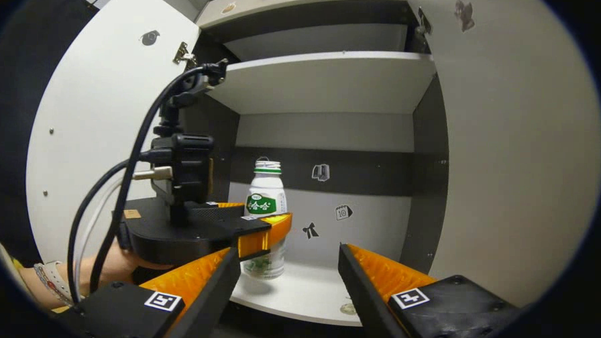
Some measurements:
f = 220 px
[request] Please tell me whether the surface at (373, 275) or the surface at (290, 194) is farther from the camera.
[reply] surface at (290, 194)
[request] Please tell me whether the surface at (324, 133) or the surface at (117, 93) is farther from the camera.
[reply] surface at (324, 133)
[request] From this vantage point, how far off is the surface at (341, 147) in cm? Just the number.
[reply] 48.2
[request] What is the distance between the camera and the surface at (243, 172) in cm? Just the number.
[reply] 54.7
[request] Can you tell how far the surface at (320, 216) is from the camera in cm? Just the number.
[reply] 47.9
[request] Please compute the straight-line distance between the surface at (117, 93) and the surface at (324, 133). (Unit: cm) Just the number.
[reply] 44.3
